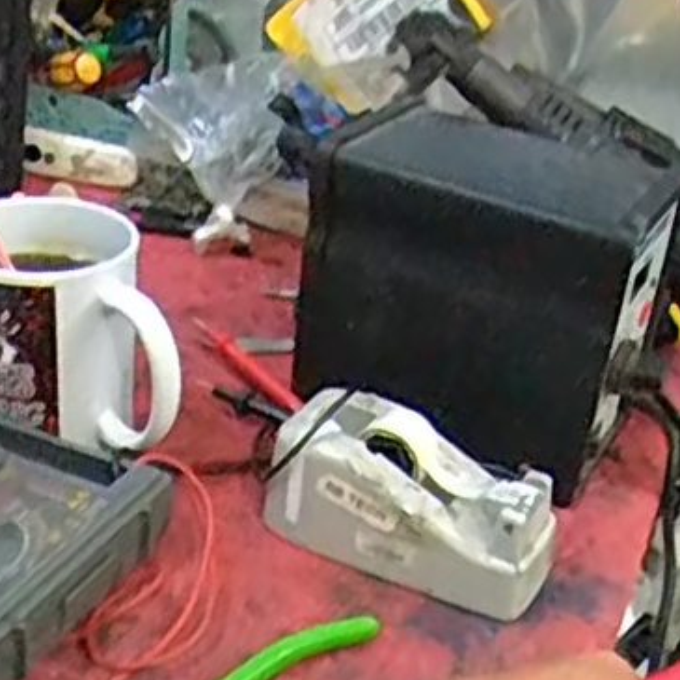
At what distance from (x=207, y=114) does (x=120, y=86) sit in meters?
0.080

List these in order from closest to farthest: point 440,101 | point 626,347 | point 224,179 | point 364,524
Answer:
point 364,524, point 626,347, point 440,101, point 224,179

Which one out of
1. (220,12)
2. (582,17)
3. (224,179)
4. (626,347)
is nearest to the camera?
(626,347)

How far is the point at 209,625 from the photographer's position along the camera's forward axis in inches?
17.77

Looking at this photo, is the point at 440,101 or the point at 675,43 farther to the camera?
the point at 675,43

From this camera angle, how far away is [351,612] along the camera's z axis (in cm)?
46.6

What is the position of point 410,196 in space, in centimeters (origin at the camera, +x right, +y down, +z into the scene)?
(3.1, -6.3, 51.6)

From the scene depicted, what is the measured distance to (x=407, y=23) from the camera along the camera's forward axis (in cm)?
80.3

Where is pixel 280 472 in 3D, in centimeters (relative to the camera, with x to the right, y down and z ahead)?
(-2.5, 5.5, 49.6)

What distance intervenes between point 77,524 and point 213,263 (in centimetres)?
31.3

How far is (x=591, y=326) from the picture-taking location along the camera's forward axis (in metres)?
0.506

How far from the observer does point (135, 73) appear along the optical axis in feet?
2.615

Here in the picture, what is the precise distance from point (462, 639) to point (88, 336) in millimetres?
199

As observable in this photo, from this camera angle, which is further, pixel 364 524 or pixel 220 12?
pixel 220 12

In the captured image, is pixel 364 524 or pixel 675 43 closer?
pixel 364 524

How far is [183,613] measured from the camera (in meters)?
0.455

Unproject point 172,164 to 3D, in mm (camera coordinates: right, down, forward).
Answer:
(-108, -113, 767)

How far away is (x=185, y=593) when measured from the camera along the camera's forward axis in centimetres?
46.4

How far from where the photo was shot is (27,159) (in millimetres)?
800

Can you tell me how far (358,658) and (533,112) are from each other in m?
0.292

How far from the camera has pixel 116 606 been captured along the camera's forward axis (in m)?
0.455

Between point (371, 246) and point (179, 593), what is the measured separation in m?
0.181

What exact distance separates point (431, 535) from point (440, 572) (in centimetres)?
1.6
